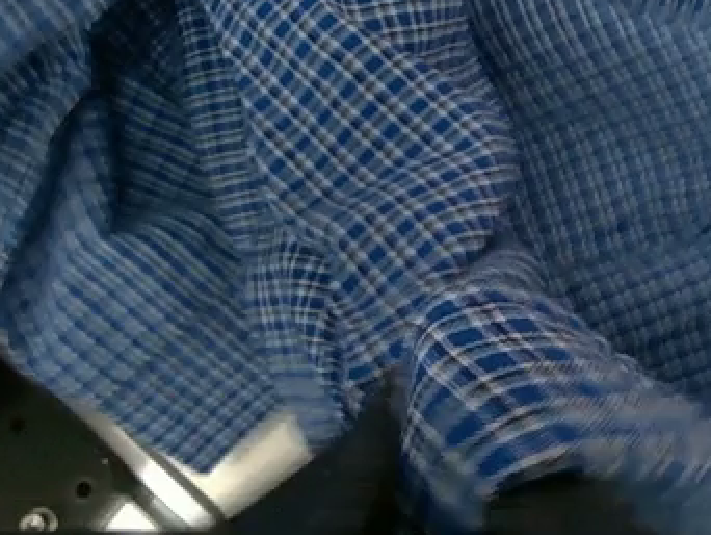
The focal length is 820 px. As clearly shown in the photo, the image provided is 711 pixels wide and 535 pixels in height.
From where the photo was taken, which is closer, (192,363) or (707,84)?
(707,84)

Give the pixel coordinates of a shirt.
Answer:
(416,182)

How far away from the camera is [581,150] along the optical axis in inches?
11.62

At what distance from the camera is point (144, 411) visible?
0.30 meters

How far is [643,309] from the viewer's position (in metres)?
0.28

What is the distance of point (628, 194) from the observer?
28.9 cm

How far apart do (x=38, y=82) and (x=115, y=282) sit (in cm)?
6.6

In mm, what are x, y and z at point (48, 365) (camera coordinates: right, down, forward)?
(-100, 32, 283)

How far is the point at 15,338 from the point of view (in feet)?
0.93

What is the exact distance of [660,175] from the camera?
0.28 m

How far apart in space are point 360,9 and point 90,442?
212mm

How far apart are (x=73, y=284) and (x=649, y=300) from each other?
19.5cm

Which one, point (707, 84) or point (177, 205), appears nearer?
point (707, 84)

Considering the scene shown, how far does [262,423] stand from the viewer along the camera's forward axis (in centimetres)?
32.6

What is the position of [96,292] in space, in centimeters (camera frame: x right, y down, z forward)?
(-8.4, 0.8, 27.8)

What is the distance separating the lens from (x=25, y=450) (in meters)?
0.35
